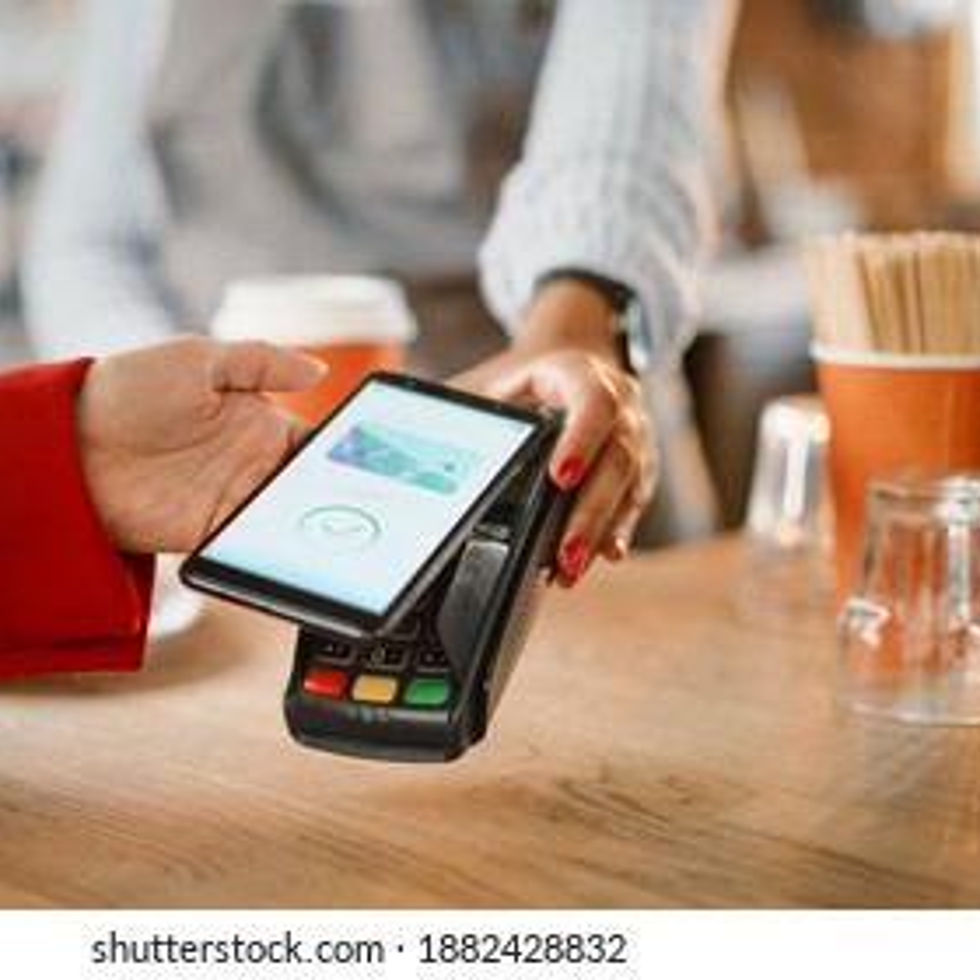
- viewer distance to the clear glass tumbler at column 939, row 603: 3.7 feet
- est. distance pixel column 428, row 92 to the container of stir sticks at column 915, row 358: 1.6 feet
- the white coffee cup lid at column 313, row 309 depth: 4.2 feet
